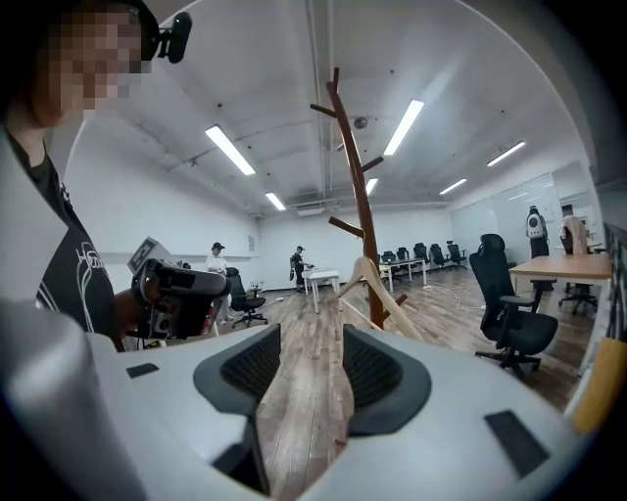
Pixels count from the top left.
I'd like to know the distance between the spot at pixel 193,274 and the spot at pixel 342,153. I need it in meters. Just the number.
Answer:
3.72
Need depth of the spot at pixel 439,289 from the camera. I need it in meters. Just the number.
Answer:
2.84
Give me the range from the camera to the spot at pixel 431,309. I need it in meters. Just the number.
Answer:
1.99
